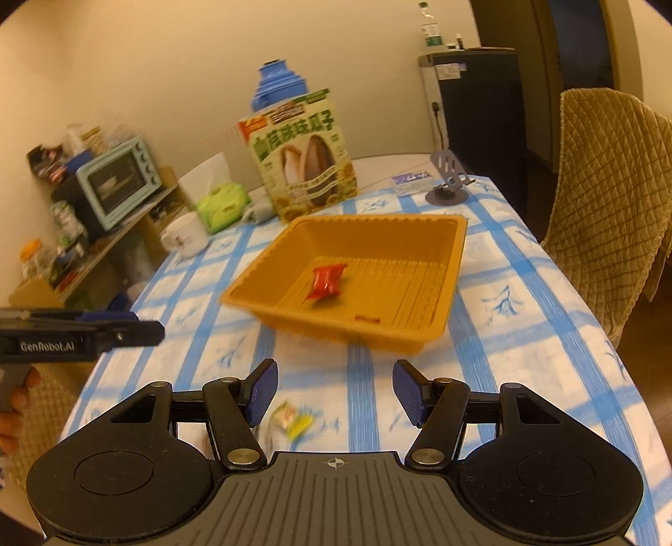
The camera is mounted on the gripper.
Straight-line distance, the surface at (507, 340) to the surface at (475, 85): 0.86m.
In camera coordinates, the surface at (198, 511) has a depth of 0.04m.
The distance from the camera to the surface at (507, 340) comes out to 0.29m.
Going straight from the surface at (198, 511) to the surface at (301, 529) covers 0.02m.
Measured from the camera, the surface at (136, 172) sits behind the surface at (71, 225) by 0.25m.
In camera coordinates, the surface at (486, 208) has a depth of 0.50m.
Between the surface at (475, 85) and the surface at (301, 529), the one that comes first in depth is the surface at (301, 529).
